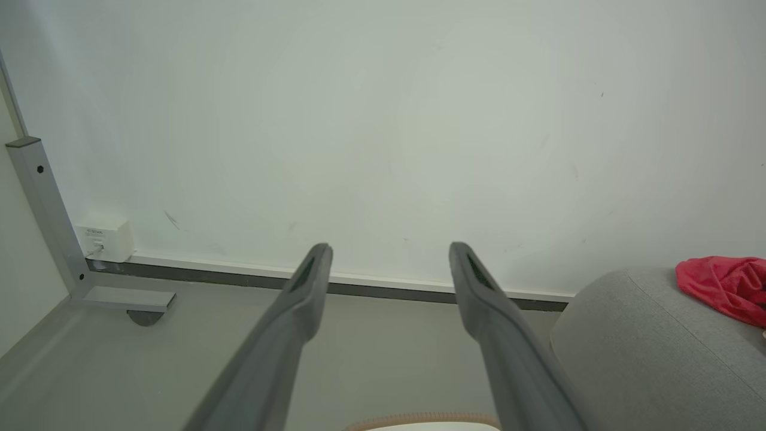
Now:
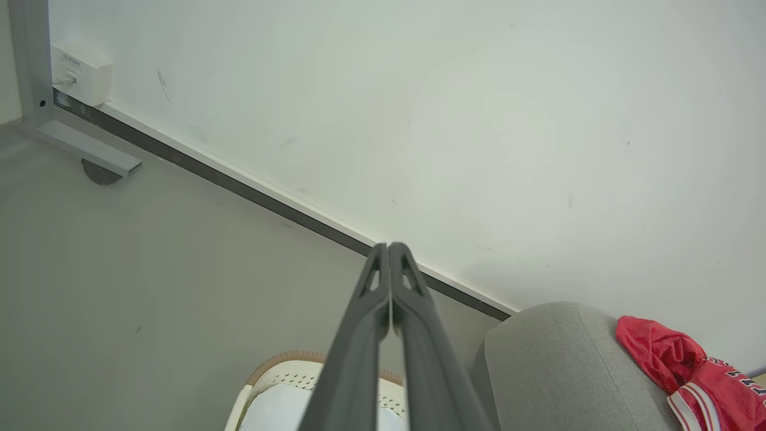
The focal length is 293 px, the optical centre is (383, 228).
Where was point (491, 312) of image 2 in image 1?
[548, 307]
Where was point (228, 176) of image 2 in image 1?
[252, 275]
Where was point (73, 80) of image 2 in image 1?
[101, 247]
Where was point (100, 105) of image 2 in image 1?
[129, 258]
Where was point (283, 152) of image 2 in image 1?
[291, 236]
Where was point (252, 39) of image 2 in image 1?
[229, 156]
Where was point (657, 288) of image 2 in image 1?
[710, 216]
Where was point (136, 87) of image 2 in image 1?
[152, 232]
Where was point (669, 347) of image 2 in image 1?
[740, 278]
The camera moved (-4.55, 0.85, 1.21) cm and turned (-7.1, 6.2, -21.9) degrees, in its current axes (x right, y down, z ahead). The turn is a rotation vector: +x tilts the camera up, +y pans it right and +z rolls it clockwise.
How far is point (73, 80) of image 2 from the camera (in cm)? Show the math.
Match in image 1: (101, 247)
Lens distortion: too large to triangulate
Depth ~ 52.3 cm
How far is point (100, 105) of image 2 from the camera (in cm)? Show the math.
Match in image 1: (129, 258)
Lens distortion: too large to triangulate
Depth ~ 57.7 cm
